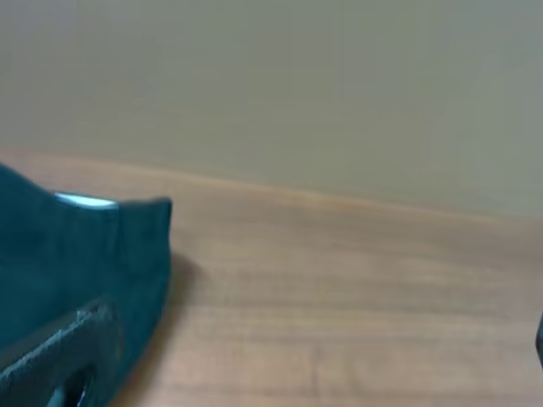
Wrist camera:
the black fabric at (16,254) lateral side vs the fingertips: left
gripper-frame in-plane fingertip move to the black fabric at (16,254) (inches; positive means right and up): -10.6, -6.1
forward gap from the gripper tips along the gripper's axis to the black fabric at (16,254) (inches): 8.8
